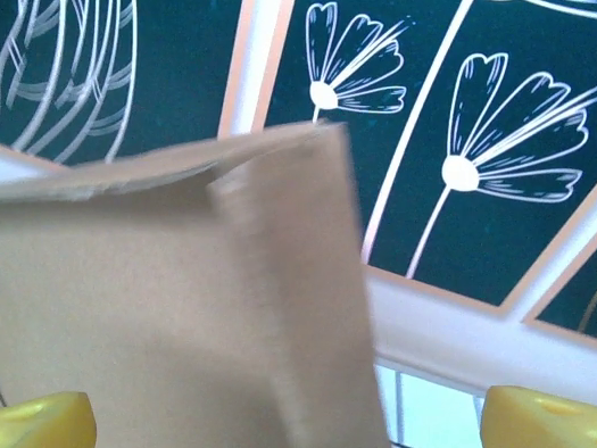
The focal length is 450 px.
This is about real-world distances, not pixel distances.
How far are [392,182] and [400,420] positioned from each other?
25.9 centimetres

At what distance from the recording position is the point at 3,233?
0.708 feet

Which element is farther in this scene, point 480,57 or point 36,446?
point 480,57

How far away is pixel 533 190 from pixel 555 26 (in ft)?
0.467

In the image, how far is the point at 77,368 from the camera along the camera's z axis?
0.237 m

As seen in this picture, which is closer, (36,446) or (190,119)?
(36,446)

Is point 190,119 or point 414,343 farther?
point 414,343

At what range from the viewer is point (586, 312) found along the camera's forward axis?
497 mm

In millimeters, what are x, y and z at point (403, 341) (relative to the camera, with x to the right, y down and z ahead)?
(130, 147, 558)

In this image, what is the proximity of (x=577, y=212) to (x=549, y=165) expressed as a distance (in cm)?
6.0

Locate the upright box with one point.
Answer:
[141, 310]

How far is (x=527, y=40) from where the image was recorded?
369 millimetres

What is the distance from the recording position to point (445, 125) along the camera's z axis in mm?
415

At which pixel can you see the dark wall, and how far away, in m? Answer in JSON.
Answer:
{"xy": [483, 142], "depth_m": 0.417}

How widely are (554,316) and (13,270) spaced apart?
523 mm

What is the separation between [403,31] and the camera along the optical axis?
37.9 cm

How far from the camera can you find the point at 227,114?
440mm

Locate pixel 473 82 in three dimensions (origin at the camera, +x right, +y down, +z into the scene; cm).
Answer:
(14.7, -11.9, 39.2)

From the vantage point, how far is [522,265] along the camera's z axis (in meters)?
0.479
